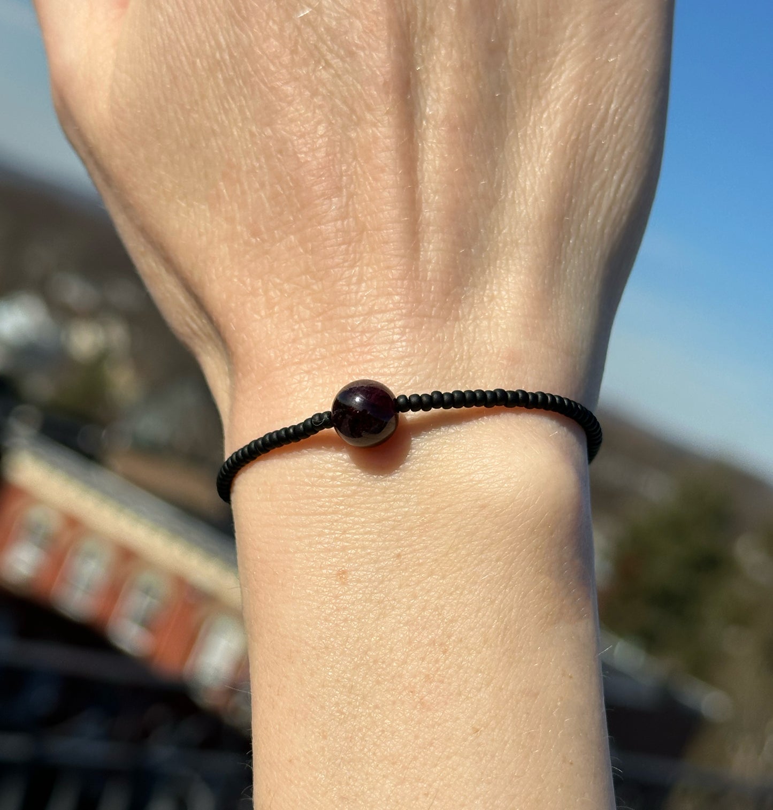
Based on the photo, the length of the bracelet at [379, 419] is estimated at 5.6 cm.
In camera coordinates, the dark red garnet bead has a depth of 18.4 cm.
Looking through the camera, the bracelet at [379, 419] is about 18.4 cm away.
